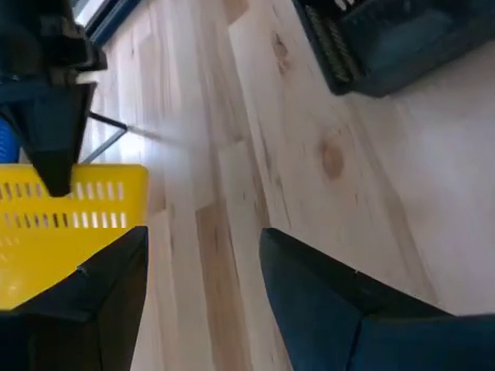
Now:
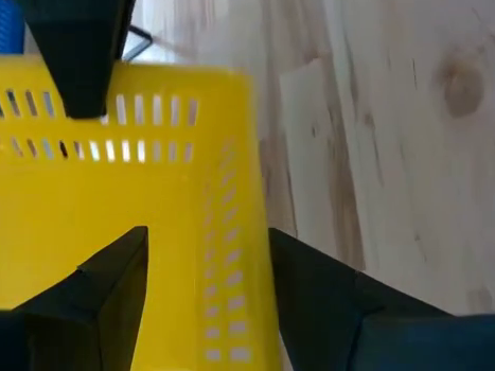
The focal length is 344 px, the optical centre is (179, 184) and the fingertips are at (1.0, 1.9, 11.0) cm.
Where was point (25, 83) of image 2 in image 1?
[25, 179]
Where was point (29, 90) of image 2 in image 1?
[27, 182]
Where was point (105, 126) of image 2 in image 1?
[71, 202]
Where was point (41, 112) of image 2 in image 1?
[33, 195]
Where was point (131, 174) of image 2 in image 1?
[89, 235]
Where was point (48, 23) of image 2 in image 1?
[36, 152]
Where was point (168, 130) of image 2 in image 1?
[107, 204]
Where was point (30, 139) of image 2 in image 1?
[25, 212]
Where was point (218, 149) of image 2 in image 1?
[142, 215]
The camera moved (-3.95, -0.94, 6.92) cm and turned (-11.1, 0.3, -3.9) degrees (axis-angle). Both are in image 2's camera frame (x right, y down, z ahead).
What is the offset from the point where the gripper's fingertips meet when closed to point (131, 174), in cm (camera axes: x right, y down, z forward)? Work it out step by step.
Match in image 1: (89, 235)
Lens distortion: small
With the camera's turn undone = (89, 235) rotated by (11.1, -0.3, 3.9) degrees = (87, 162)
Parallax in x = 87 - 131 = -44 px
Pixels from centre = 87 - 179 = -92 px
Depth = (focal length * move right - pixels from centre * move ahead) / parallax = (344 * (-3.95) - (-92) * 6.92) / (-44) = (-1358.8 - (-636.64)) / (-44) = -722.16 / (-44) = 16.4 cm
Right of the camera = (x - centre x) * depth / focal length = (131 - 179) * 16.4 / 344 = -2.3 cm
Down from the camera = (y - centre y) * depth / focal length = (174 - 184) * 16.4 / 344 = -0.5 cm
Offset = (right, down, depth) - fingertips = (-2.3, -0.5, 16.4) - (1.0, 1.9, 11.0) = (-3.3, -2.4, 5.4) cm
Between the fingers? no
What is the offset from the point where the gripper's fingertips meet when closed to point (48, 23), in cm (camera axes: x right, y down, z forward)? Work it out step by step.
Match in image 1: (36, 152)
Lens distortion: small
With the camera's turn undone = (36, 152) rotated by (11.1, -0.3, 3.9) degrees = (33, 72)
Parallax in y = 72 - 23 = 49 px
Pixels from centre = 72 - 184 = -112 px
Depth = (focal length * move down - pixels from centre * move ahead) / parallax = (344 * (-0.94) - (-112) * 6.92) / 49 = (-323.36 - (-775.04)) / 49 = 451.68 / 49 = 9.2 cm
Right of the camera = (x - centre x) * depth / focal length = (48 - 179) * 9.2 / 344 = -3.5 cm
Down from the camera = (y - centre y) * depth / focal length = (23 - 184) * 9.2 / 344 = -4.3 cm
Offset = (right, down, depth) - fingertips = (-3.5, -4.3, 9.2) - (1.0, 1.9, 11.0) = (-4.5, -6.2, -1.8) cm
Between the fingers? no
